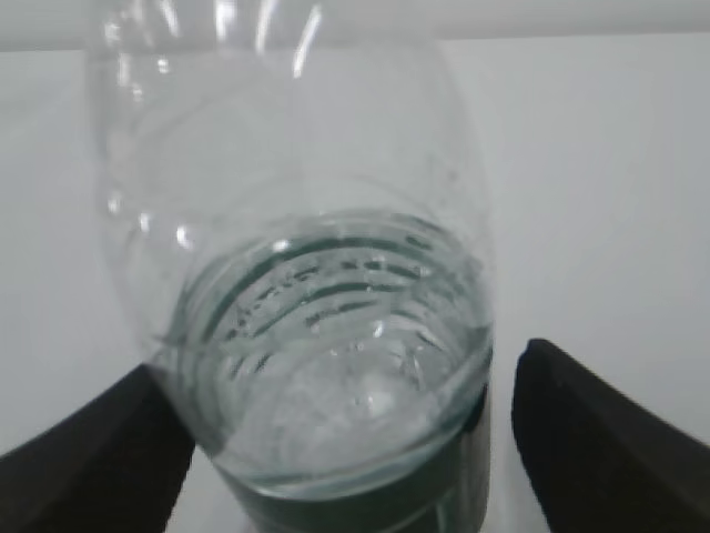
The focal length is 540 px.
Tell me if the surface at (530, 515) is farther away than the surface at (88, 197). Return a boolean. false
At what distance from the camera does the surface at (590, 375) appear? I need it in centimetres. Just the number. 9.9
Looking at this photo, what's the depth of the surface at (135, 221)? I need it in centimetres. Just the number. 30.3
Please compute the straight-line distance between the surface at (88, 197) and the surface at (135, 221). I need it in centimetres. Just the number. 2.9
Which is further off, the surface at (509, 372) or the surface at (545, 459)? surface at (509, 372)
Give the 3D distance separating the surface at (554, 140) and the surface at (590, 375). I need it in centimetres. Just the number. 21.1
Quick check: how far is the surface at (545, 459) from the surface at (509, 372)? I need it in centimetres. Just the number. 8.4
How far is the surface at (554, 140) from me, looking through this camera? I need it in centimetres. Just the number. 28.5
